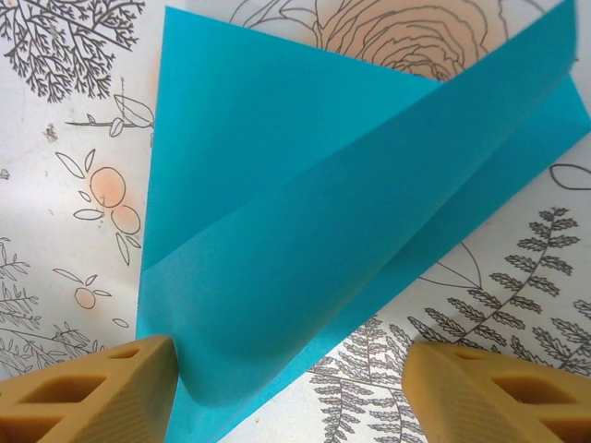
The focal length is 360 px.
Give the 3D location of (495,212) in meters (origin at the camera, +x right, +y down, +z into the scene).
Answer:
(0.040, -0.002, 0.073)

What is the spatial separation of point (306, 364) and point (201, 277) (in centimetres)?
3.7

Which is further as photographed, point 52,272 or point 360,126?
point 52,272

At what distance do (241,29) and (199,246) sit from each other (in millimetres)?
50

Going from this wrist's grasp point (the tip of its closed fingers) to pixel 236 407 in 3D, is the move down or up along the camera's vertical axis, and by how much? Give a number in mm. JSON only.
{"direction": "down", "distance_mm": 20}

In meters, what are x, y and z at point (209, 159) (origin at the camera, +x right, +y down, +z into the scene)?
(-0.021, -0.015, 0.086)

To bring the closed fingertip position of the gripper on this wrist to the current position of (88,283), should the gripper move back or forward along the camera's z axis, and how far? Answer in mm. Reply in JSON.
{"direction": "forward", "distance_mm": 21}

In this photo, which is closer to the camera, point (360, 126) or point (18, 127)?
point (360, 126)

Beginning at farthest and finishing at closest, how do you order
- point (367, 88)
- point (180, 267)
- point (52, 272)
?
point (52, 272)
point (180, 267)
point (367, 88)

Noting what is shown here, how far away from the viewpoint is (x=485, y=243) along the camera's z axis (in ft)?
0.247

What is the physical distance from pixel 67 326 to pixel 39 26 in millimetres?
93

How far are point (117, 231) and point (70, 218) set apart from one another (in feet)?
0.055

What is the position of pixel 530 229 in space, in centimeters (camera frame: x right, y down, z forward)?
(4.7, 0.2, 7.2)

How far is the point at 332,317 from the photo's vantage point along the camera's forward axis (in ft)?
0.296

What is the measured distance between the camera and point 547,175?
0.068 metres

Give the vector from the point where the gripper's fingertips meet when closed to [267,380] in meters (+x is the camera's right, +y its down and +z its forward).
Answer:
(-0.009, 0.010, 0.006)

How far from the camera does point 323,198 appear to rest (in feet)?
0.253

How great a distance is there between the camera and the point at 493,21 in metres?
0.062

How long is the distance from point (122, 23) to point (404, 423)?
0.398 feet

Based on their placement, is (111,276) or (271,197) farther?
(111,276)

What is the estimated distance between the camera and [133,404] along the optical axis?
0.236 ft

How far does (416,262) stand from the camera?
80 mm

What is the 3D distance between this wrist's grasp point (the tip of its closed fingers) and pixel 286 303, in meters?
0.018

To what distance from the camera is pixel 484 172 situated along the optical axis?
70mm

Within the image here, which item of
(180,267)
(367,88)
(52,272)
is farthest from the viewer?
(52,272)

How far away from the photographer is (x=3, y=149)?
0.105 m

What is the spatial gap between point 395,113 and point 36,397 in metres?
0.085
